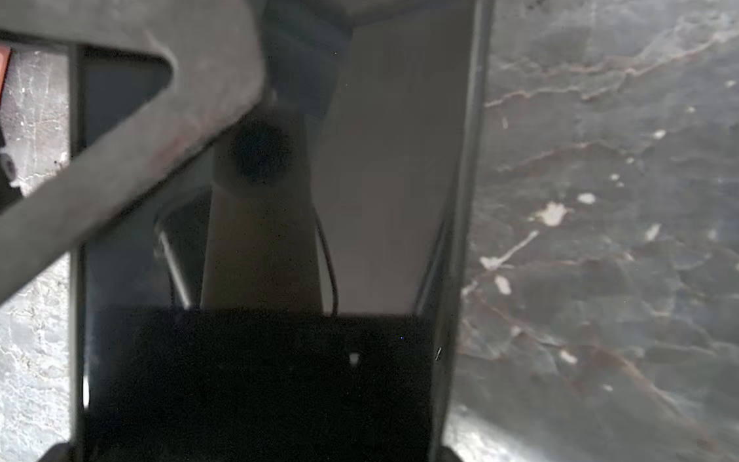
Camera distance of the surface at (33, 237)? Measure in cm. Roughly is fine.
6 cm

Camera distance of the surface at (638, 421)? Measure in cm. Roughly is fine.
13 cm

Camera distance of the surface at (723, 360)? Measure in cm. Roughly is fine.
12 cm

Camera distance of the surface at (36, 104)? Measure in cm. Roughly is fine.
17 cm

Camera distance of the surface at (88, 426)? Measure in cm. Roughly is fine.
7 cm

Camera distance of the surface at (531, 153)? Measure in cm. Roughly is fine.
13 cm

